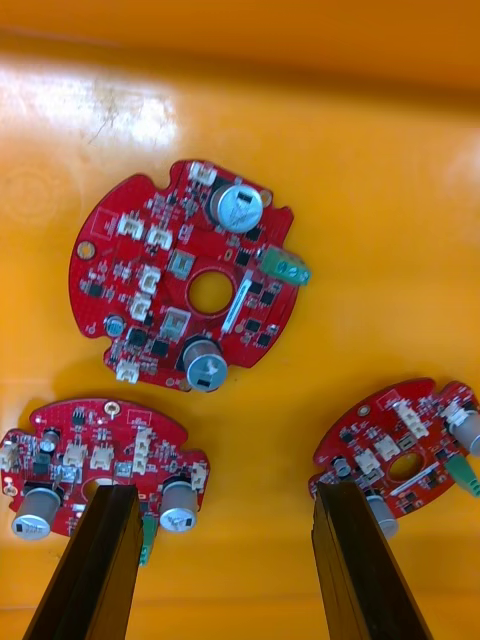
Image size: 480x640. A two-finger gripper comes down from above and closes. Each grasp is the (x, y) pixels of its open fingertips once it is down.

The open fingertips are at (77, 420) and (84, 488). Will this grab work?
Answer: Yes

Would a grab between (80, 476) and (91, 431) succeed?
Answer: Yes

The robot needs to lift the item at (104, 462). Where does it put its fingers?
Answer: [[86, 481], [91, 427]]

